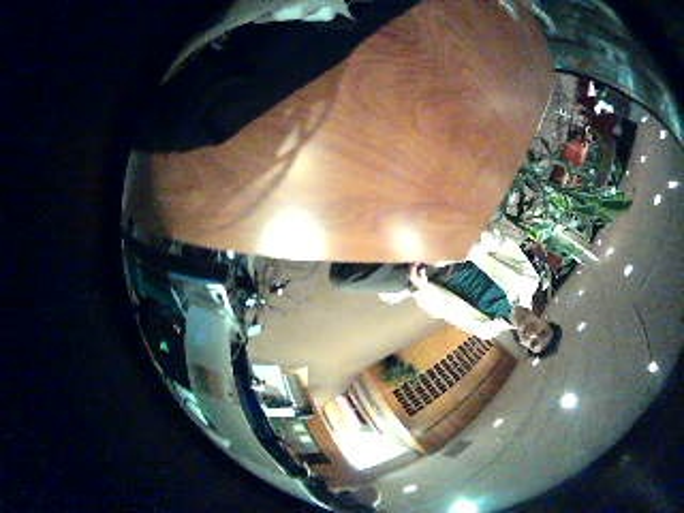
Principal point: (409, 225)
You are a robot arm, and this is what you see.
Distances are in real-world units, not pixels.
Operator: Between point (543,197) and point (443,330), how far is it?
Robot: approx. 15.5 ft
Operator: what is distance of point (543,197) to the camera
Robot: approx. 1.8 ft
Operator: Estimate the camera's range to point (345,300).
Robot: approx. 4.7 ft
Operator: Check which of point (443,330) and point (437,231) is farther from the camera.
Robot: point (443,330)
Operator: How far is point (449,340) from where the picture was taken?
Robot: approx. 12.5 ft
